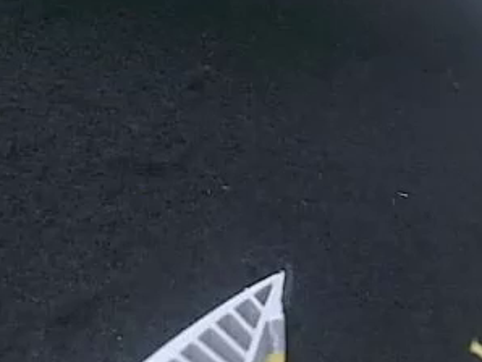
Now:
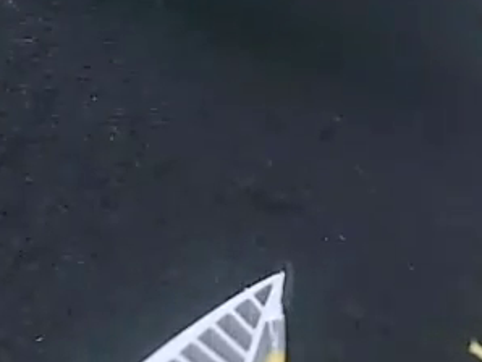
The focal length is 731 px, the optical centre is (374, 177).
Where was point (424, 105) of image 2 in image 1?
[304, 39]
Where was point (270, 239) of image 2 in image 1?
[147, 206]
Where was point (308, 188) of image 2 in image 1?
[183, 145]
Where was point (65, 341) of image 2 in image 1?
out of view
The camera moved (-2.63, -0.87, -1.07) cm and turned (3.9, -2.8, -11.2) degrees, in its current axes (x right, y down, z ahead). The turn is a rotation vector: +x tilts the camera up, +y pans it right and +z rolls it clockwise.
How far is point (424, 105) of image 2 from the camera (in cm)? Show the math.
Match in image 1: (304, 39)
Lens distortion: small
Without the rotation = (304, 39) rotated by (-3.9, 2.8, 11.2) degrees = (363, 83)
Shift in x = 363 - 424 = -61 px
Pixels from centre = 363 - 374 = -11 px
Depth = (focal length · move right - pixels from centre · move ahead) / shift = (731 · (-2.63) - (-11) · (-1.07)) / (-61) = (-1922.53 - 11.77) / (-61) = -1934.3 / (-61) = 31.7 cm
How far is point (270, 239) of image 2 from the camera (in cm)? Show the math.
Match in image 1: (147, 206)
Lens distortion: small
Without the rotation = (147, 206) rotated by (-3.9, 2.8, 11.2) degrees = (179, 214)
Shift in x = 179 - 270 = -91 px
Pixels from centre = 179 - 374 = -195 px
Depth = (focal length · move right - pixels from centre · move ahead) / shift = (731 · (-2.63) - (-195) · (-1.07)) / (-91) = (-1922.53 - 208.65) / (-91) = -2131.18 / (-91) = 23.4 cm
